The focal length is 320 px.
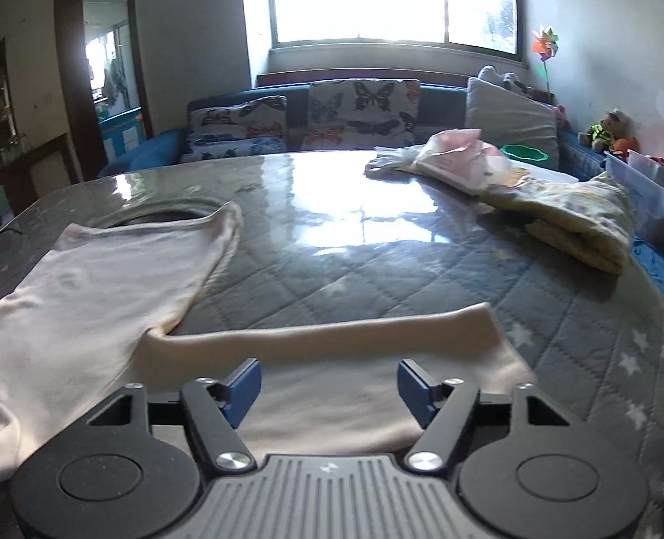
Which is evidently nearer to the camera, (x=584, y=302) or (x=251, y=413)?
(x=251, y=413)

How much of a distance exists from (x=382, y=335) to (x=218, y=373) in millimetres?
100

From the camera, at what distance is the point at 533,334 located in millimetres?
194

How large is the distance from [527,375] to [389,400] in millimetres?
79

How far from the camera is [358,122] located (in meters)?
1.61

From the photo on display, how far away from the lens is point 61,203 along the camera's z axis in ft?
1.70

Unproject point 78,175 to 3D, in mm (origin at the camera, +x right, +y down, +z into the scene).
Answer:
(-2150, -830, 2080)

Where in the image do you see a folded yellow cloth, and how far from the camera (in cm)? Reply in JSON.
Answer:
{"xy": [571, 219], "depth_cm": 25.9}

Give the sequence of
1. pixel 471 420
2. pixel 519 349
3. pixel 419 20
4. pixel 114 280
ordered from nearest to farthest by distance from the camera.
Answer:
pixel 471 420
pixel 519 349
pixel 114 280
pixel 419 20

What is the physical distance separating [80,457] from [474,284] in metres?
0.26

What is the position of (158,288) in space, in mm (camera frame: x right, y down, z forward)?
(-151, 16, 257)

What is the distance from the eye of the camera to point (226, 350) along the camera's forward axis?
0.18 metres

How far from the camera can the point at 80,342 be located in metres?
0.20

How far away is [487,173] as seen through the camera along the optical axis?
0.36m

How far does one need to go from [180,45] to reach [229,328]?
219.7cm

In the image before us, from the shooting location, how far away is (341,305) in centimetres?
23.0

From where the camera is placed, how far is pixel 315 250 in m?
0.29

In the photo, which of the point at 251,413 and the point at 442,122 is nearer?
the point at 251,413
